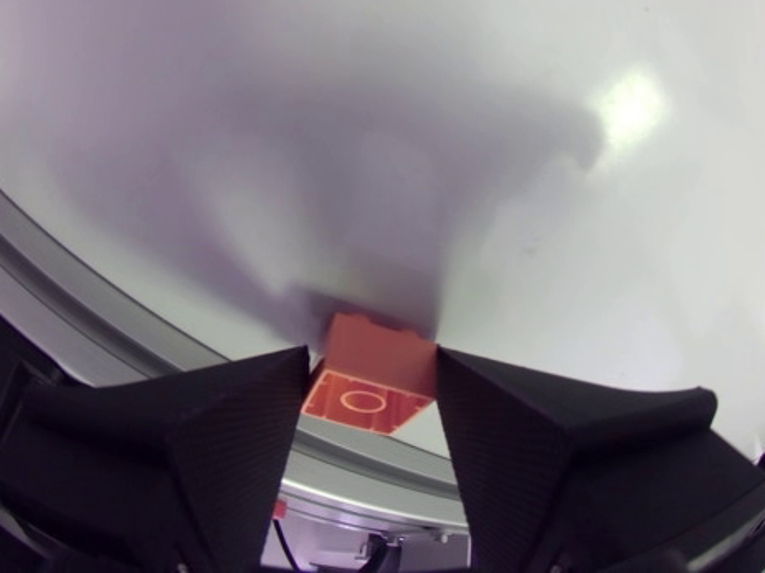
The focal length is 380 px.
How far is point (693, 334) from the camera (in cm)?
10.2
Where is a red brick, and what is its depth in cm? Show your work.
Pixel: (365, 380)
Edges: (323, 361), (434, 396)
Apparent span = sqrt((434 - 323)**2 + (396 - 361)**2) = 116 px
Physical span ~ 3.7 cm
Depth = focal length * physical span / apparent span = 380 * 3.7 / 116 = 12.1 cm
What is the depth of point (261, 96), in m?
0.069
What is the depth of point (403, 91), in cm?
6.6
